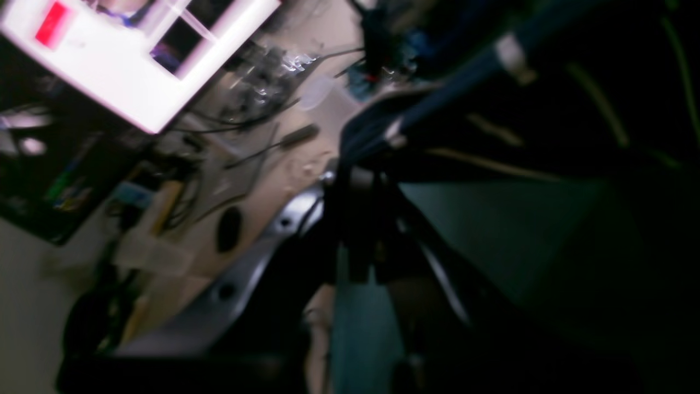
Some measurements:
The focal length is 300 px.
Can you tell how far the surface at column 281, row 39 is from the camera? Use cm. 97.4 centimetres
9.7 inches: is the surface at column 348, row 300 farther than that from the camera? Yep
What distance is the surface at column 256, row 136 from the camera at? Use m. 0.792 metres
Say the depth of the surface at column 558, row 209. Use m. 0.255 metres
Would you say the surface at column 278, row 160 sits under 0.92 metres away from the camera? Yep
